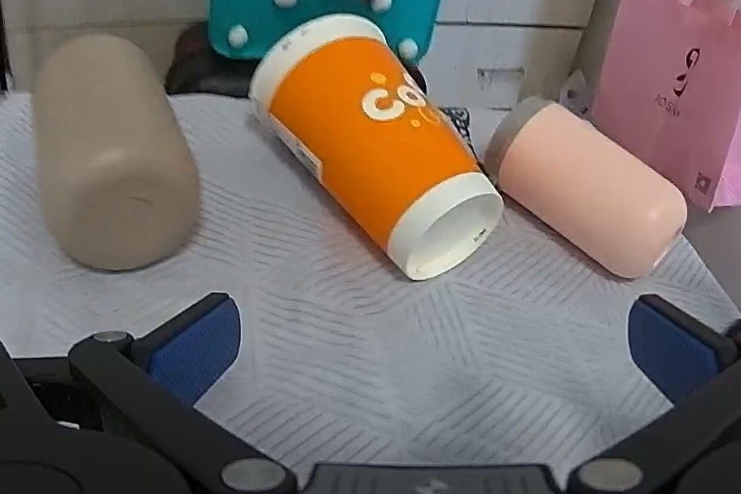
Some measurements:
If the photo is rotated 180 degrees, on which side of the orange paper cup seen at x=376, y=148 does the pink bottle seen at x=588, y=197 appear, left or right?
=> left
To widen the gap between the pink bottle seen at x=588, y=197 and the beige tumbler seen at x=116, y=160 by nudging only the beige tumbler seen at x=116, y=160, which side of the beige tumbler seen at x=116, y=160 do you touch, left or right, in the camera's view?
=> right
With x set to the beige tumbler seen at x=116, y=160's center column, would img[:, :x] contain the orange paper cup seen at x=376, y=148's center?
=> no
